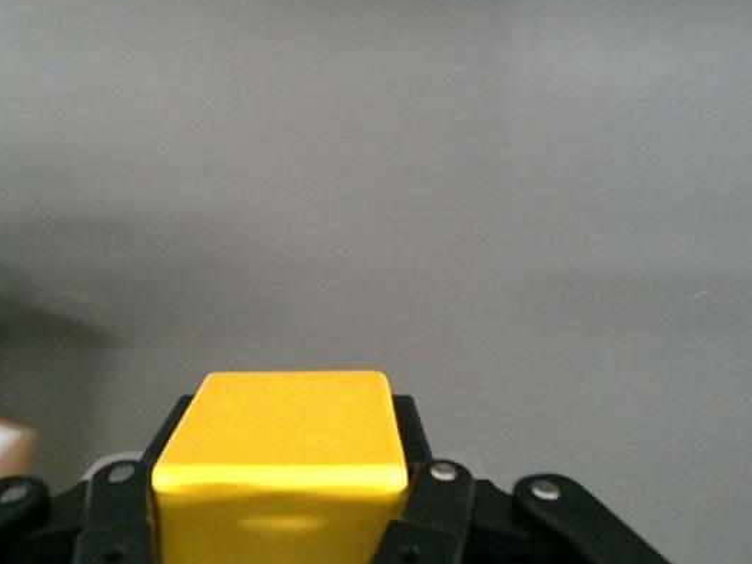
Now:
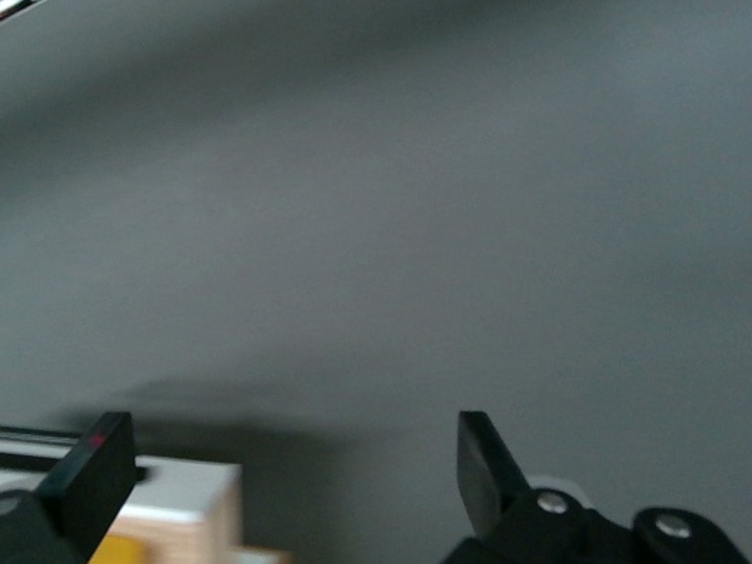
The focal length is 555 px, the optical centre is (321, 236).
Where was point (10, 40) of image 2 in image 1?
out of view
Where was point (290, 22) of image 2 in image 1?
out of view
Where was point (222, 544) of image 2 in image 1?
out of view
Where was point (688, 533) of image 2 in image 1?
on the gripper
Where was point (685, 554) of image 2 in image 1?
on the gripper
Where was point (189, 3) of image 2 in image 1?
out of view
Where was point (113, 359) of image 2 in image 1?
out of view
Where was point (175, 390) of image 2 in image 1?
out of view
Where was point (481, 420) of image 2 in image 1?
on the gripper
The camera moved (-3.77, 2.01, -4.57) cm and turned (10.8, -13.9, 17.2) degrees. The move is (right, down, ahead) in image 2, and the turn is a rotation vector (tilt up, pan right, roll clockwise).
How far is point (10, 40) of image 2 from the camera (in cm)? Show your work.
Same point in image 1: out of view, so can't triangulate
Depth by eye ≈ 60.4 cm
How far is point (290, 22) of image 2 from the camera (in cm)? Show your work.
Same point in image 1: out of view, so can't triangulate
Depth by eye ≈ 54.3 cm
